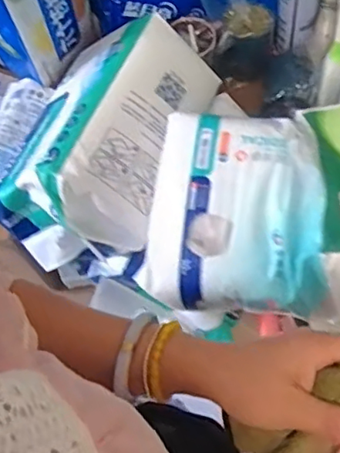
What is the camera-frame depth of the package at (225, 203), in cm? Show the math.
Edge pixels: (234, 118), (234, 308)
Actual span across the view ≈ 23.6 cm
Span in the image = 308 - 118 = 190 px
Focal length ≈ 590 px
Depth = focal length · actual span / span in the image = 590 · 23.6 / 190 = 73.3 cm
